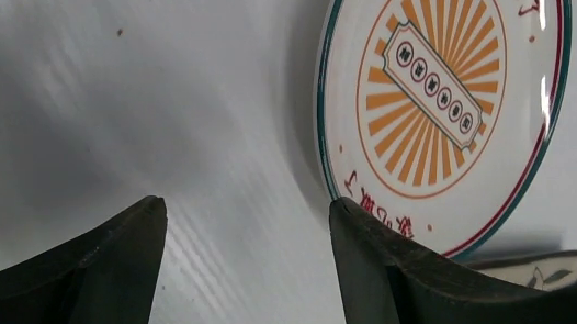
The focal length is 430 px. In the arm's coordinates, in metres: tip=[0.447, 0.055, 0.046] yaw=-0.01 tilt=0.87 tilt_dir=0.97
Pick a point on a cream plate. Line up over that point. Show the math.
Cream plate: pixel (444, 52)
Spot straight below the gripper: (209, 188)
Offset right in the image: about 0.139 m
Offset up in the image: about 0.055 m
Image right, in the arm's axes = (cos(yaw), sin(yaw)) = (cos(-0.01), sin(-0.01)) = (1.000, -0.010)
Image up, in the arm's axes = (-sin(yaw), cos(yaw)) = (0.010, 1.000)
Move = offset right * image right + offset up * image up = 0.139 * (1.000, -0.010) + 0.055 * (0.010, 1.000) = (0.140, 0.054) m
New position = tip + move = (0.447, 0.055) + (0.140, 0.054) = (0.587, 0.109) m
Distance to move = sqrt(0.140^2 + 0.054^2) = 0.150 m
Lined up before moving (within 0.02 m)? 0.150 >= 0.02, so no
